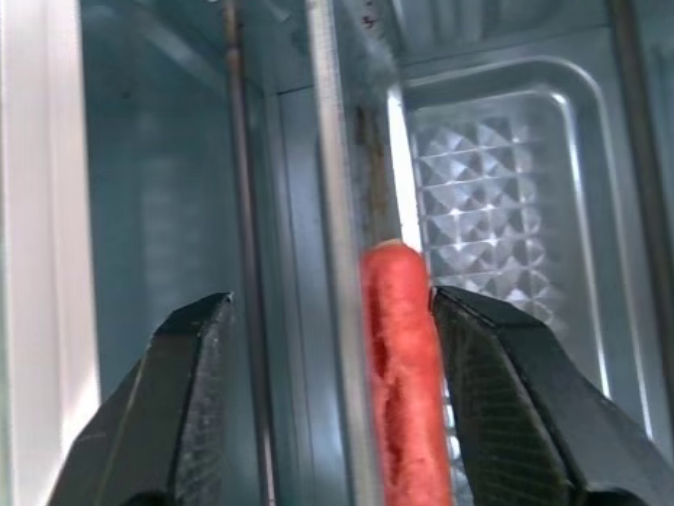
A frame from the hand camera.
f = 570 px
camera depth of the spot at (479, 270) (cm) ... 29
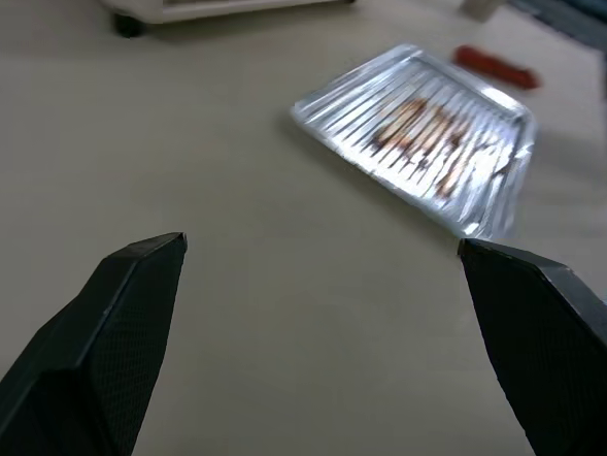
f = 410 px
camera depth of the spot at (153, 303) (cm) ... 8
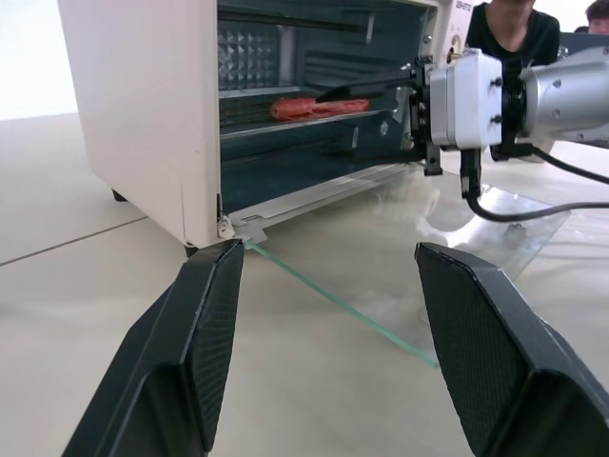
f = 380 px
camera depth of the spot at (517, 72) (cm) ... 24
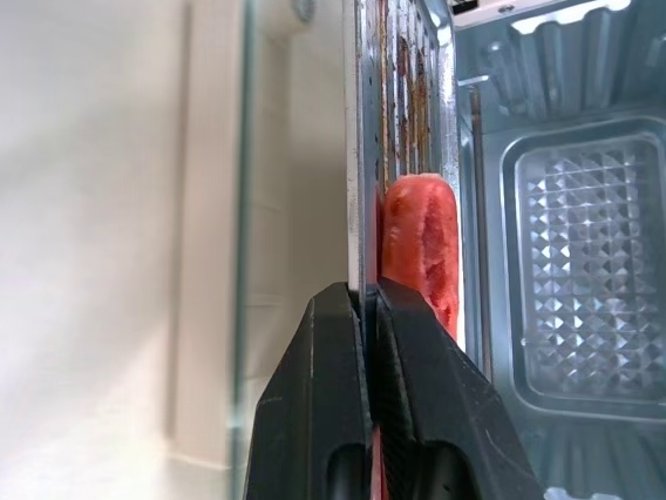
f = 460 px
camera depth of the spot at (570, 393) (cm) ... 35
